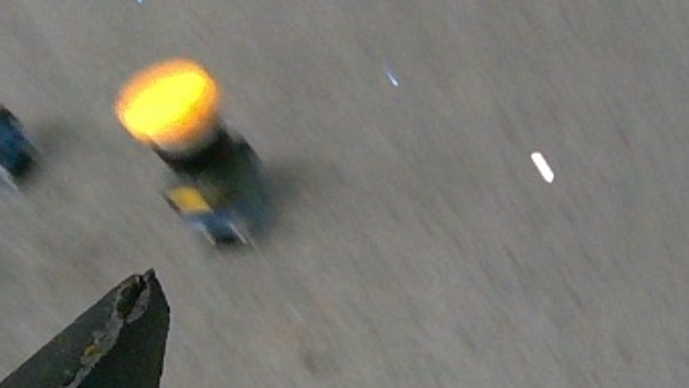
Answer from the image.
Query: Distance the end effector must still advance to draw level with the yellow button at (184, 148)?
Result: approximately 19.3 centimeters
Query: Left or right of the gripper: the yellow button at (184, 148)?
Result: left
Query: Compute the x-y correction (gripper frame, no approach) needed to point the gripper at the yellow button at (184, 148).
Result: 9.4 centimeters left, 10.2 centimeters down
